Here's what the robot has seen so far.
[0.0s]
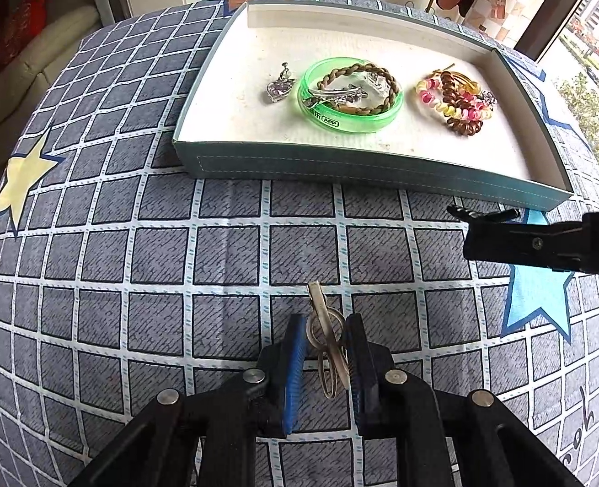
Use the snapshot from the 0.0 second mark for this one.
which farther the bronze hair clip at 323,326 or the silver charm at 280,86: The silver charm
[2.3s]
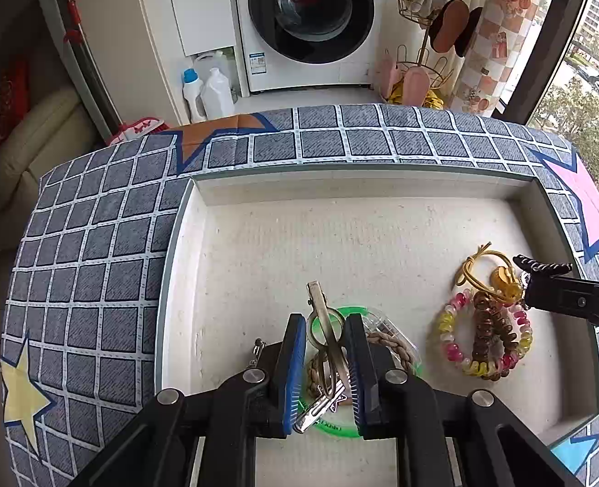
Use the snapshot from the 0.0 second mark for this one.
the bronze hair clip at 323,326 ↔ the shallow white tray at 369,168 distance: 89 mm
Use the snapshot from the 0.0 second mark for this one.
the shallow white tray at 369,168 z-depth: 151 mm
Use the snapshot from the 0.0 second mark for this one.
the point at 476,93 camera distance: 192 mm
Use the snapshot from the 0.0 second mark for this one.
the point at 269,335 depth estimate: 139 mm
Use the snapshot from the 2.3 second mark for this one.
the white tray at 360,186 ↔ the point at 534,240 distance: 165 mm
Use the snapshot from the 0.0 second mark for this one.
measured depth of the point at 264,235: 158 mm
